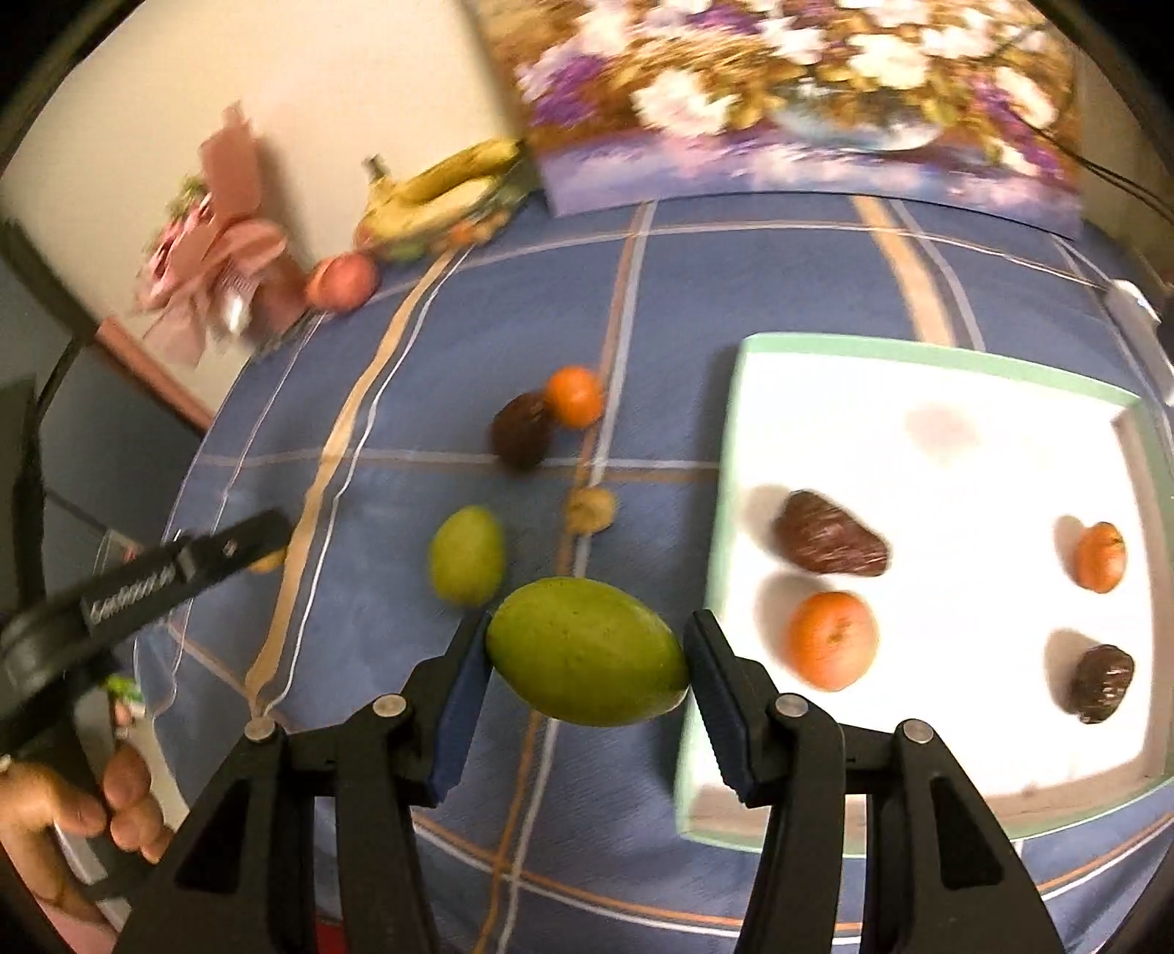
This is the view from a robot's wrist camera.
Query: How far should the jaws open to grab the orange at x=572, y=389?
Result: Somewhere near 2.8cm.
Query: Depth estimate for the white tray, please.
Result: It's roughly 16.1cm from the lens.
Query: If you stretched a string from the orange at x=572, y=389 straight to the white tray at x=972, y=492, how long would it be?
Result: Roughly 21.8cm in a straight line.
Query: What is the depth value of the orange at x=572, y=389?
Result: That's 23.3cm.
